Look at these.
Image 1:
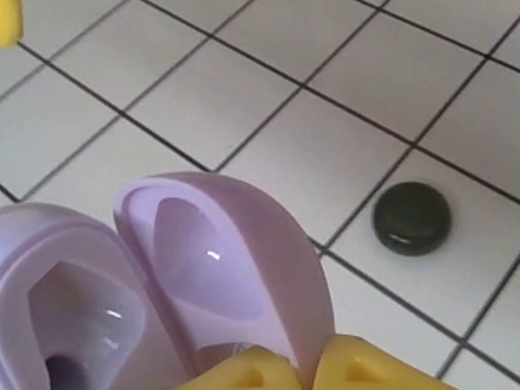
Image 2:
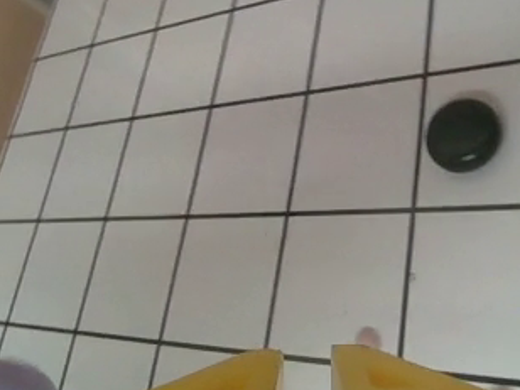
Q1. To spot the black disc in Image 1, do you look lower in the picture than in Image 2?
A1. yes

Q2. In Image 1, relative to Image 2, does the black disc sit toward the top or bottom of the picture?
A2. bottom

